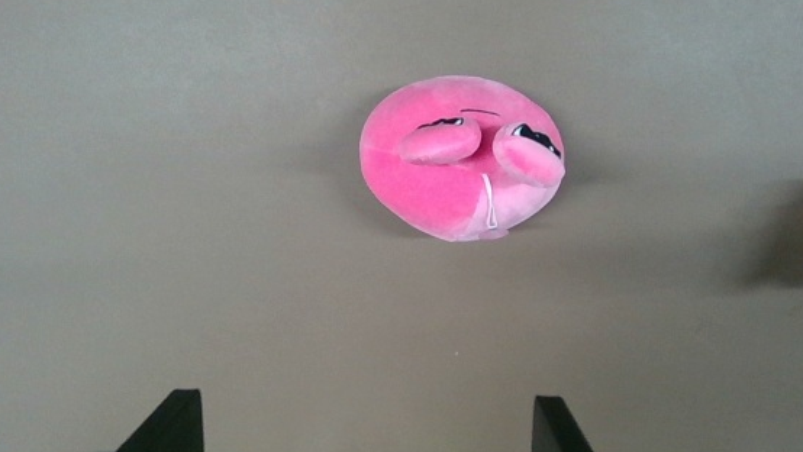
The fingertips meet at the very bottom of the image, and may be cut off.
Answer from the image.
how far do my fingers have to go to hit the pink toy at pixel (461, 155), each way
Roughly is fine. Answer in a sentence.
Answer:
The fingertips need to go 2 in to the right, 3 in up and 10 in forward.
